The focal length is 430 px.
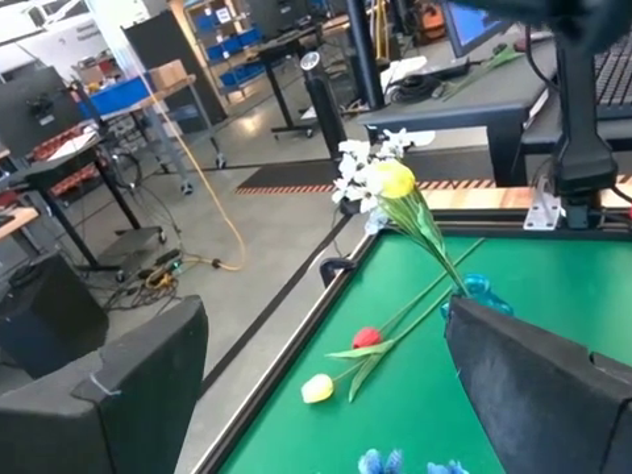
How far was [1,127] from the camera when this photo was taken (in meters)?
2.590

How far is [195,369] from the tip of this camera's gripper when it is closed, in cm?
3.6

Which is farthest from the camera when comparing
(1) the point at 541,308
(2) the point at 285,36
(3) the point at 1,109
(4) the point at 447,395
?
(2) the point at 285,36

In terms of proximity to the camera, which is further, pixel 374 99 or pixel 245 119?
pixel 245 119

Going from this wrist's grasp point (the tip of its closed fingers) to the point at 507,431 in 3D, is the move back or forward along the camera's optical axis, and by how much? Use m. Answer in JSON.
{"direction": "back", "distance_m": 0.025}

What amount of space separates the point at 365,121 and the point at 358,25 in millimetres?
244

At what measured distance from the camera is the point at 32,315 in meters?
1.982

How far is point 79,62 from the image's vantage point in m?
5.362

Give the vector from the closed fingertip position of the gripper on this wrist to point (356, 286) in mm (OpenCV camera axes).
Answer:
(71, 74, 709)

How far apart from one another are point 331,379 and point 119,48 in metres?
5.653

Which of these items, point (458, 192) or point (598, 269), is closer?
point (598, 269)

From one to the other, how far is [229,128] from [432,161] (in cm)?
361.6

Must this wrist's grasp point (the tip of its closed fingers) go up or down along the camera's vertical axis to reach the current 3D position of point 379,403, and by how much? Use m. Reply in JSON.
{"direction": "down", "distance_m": 0.208}

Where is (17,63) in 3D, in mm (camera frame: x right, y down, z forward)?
(-3668, -2130, 5004)

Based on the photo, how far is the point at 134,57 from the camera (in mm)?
4799

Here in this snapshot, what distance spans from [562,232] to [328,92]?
193.4 centimetres

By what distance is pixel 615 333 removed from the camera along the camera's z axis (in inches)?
22.22

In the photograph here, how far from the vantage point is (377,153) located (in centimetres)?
44.8

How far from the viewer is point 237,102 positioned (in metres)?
6.148

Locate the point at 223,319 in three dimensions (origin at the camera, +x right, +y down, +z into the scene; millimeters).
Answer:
(-519, 457, 2339)

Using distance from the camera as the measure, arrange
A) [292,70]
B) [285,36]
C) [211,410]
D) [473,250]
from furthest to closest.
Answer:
1. [292,70]
2. [285,36]
3. [211,410]
4. [473,250]

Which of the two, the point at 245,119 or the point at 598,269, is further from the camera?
the point at 245,119

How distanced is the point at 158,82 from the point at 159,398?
4.206 meters

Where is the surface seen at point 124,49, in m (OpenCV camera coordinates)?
(-2.349, -2.296, 5.076)

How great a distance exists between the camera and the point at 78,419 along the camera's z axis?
0.051m

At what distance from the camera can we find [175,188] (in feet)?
15.022

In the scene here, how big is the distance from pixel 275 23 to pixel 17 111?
8.376 ft
